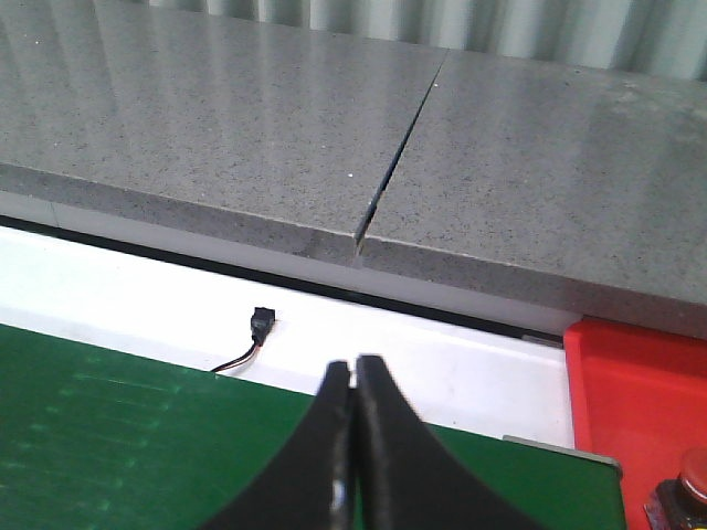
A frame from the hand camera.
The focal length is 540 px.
[INFO] the red button at (693, 474) left/right of gripper: Right.
[INFO] the red button at (693, 474) ahead of fingertips along the gripper's pointing direction: 19cm.
[INFO] Vertical direction from the gripper axis to the red button at (693, 474) in wrist view: Down.
